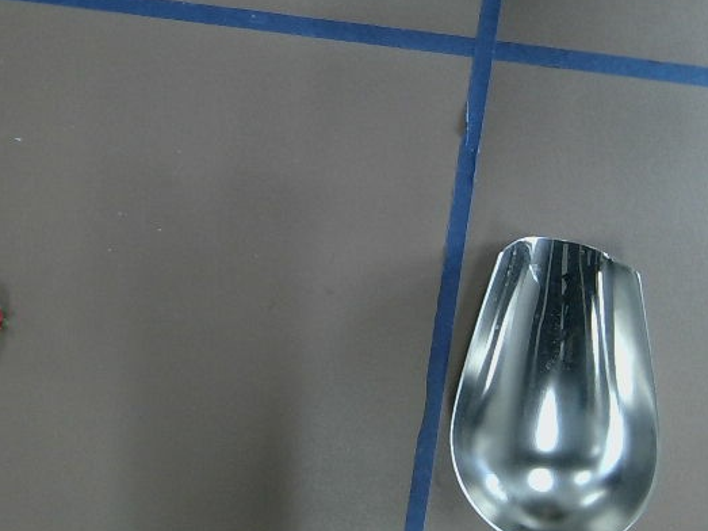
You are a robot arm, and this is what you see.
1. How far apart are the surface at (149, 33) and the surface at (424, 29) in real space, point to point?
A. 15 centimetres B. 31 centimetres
A.
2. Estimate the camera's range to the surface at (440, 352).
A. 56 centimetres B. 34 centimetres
B.
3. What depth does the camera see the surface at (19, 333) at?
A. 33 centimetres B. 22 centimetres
A.
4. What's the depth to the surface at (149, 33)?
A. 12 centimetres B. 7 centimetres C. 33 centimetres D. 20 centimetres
C.
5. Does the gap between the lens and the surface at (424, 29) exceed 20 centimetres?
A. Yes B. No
A.
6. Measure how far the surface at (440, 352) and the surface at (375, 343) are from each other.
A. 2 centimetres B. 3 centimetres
B.
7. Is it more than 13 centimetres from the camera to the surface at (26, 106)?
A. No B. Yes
B.
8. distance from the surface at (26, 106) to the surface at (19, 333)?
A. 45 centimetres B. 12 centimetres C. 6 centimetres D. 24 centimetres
B.
